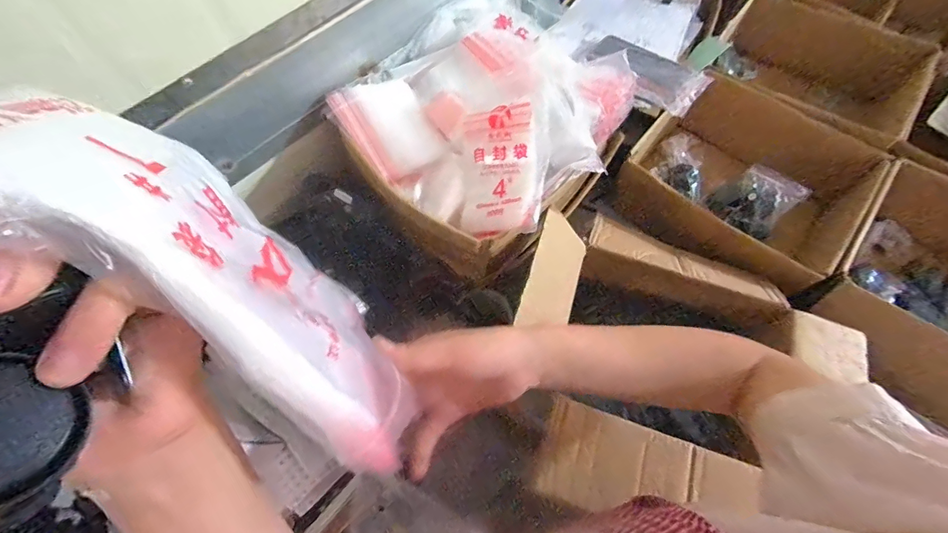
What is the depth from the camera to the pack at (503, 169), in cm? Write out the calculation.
Edges: (500, 105), (500, 234)
Real span parallel to the image plane: about 14.9 cm
Span in pixels = 234 - 105 = 129 px
Focal length: about 410 px
Distance = focal length * real span / span in pixels = 410 * 14.9 / 129 = 47.4 cm
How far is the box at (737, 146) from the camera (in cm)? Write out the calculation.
Edges: (646, 131), (855, 235)
Real span parallel to the image plane: about 37.6 cm
Span in pixels = sqrt((855 - 646)^2 + (235 - 131)^2) = 233 px
Distance = focal length * real span / span in pixels = 410 * 37.6 / 233 = 66.2 cm
